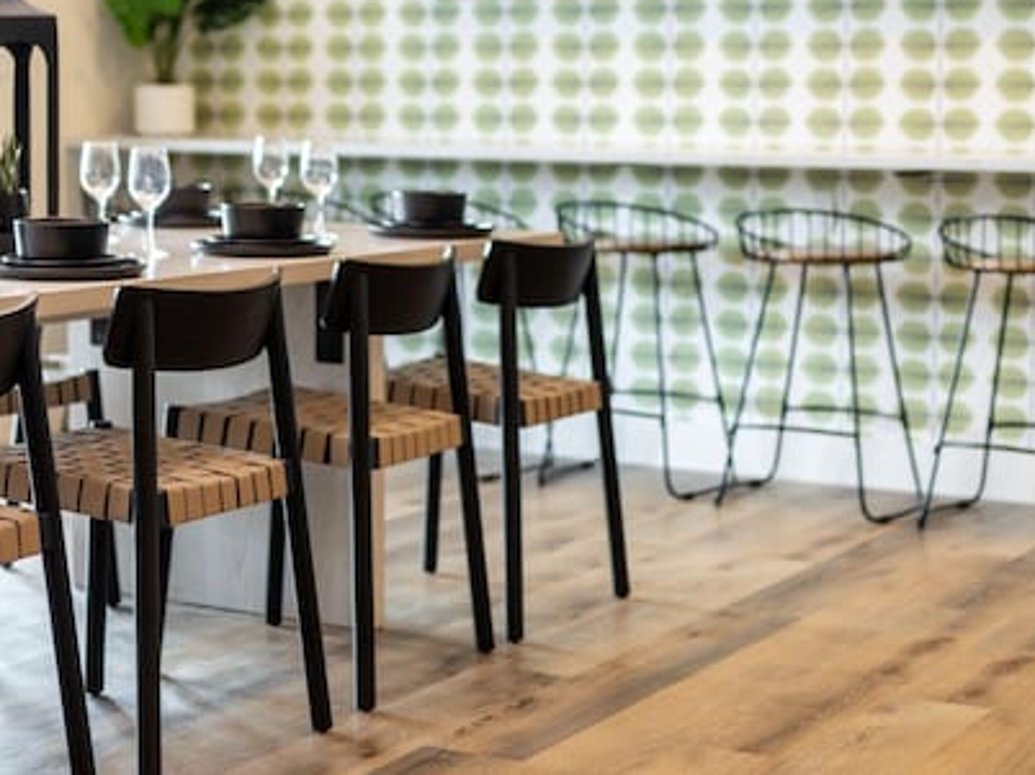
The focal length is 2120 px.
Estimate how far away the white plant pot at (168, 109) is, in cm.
710.5
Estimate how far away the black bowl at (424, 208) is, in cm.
473.0
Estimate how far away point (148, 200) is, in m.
4.16
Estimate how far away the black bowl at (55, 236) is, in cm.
376.6
